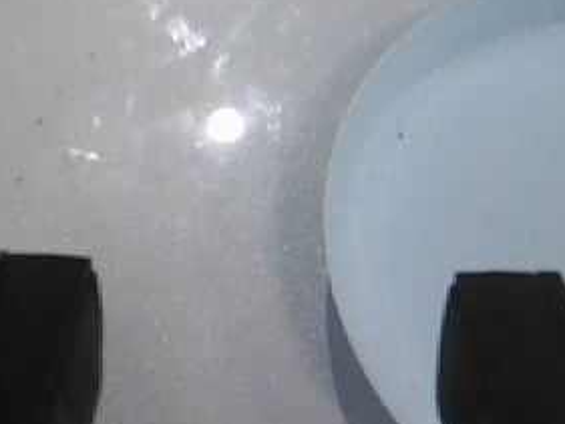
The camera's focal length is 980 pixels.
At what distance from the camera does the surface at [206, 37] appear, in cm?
32.9 cm
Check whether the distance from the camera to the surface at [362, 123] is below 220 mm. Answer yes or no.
no
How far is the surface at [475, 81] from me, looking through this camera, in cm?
32.1 cm
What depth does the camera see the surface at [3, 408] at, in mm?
91 mm
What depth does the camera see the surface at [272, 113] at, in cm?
31.5 cm
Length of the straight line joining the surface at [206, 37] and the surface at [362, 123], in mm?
62 mm
